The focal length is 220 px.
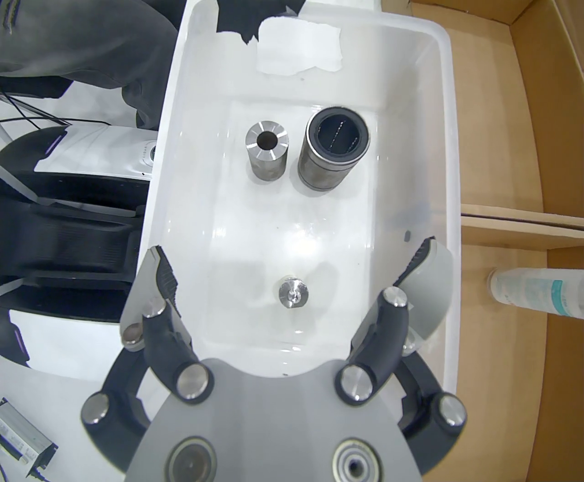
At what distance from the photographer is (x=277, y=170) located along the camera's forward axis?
0.217 m

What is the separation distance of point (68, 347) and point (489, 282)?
730 mm

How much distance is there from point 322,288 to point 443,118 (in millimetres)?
178

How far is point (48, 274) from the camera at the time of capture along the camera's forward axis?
1.557 ft

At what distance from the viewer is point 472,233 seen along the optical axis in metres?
0.184

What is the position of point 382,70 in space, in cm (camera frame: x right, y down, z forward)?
(9.3, -15.3, 19.7)

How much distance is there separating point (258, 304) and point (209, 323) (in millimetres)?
54

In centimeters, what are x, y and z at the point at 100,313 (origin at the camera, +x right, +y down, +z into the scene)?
(-41.0, 17.9, 46.8)

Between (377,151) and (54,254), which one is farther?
(54,254)

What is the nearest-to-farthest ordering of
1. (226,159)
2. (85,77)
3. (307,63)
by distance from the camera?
(307,63) → (226,159) → (85,77)

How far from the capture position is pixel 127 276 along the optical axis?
54.5 cm

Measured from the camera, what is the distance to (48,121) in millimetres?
581

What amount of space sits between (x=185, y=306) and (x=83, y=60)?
20.21 inches

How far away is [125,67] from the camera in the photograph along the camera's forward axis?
1.362ft

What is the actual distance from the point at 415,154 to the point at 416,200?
4.1 cm

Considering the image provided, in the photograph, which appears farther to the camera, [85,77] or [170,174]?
[85,77]

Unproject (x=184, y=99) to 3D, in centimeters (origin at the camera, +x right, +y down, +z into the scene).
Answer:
(-7.6, -10.1, 16.1)

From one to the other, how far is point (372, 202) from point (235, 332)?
20.0 centimetres

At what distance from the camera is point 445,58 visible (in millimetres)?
152

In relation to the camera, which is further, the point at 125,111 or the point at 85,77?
the point at 125,111

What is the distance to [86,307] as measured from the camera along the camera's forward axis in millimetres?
479

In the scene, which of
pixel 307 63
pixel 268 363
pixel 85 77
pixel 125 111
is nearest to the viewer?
pixel 307 63

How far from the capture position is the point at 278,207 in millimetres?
237
